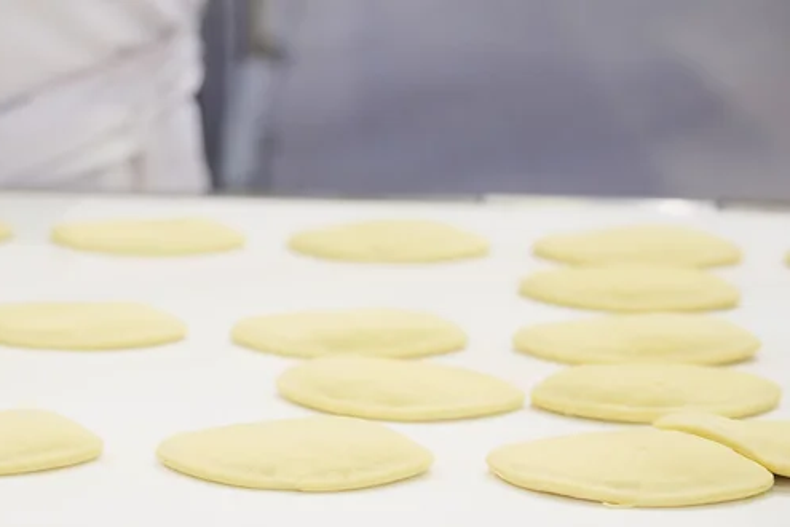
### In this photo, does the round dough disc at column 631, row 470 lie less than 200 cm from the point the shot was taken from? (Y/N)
Y.

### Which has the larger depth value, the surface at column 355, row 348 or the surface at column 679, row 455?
The surface at column 355, row 348.

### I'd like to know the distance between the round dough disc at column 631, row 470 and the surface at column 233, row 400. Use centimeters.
20.9 cm.

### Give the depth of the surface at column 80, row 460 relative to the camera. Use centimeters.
92.6 cm.

